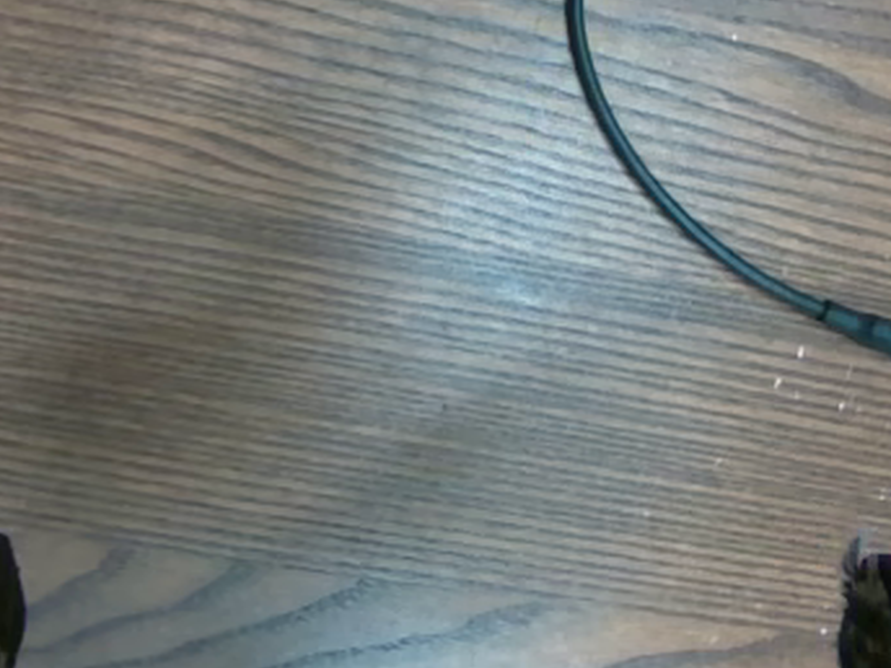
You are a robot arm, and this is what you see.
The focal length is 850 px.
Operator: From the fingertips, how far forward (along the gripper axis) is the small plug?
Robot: Ignoring sideways offset, the small plug is ahead of the fingertips along the tool axis by 0.129 m.
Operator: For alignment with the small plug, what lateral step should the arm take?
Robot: The left/right displacement of the small plug relative to the tool tip is 0.116 m to the right.
